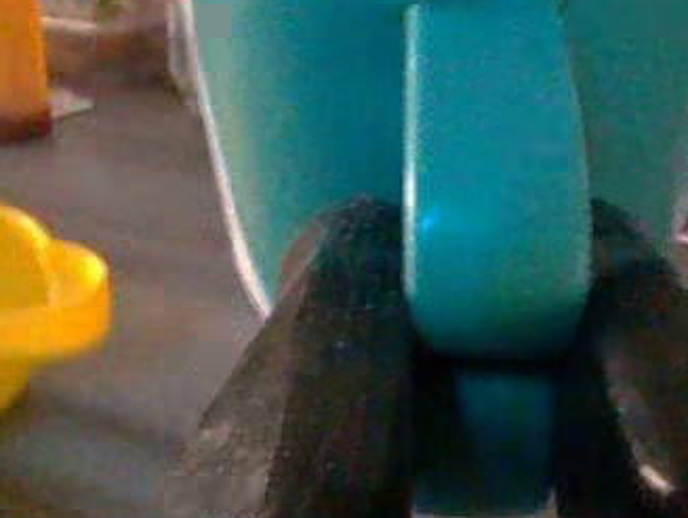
- depth of the spot at pixel column 606, row 15
- About 8.4 centimetres
- Along the viewing direction, how far away is the spot at pixel column 346, row 190?
- About 10.3 centimetres
- Along the viewing direction, how far away is the spot at pixel column 17, row 399?
- About 28.7 centimetres
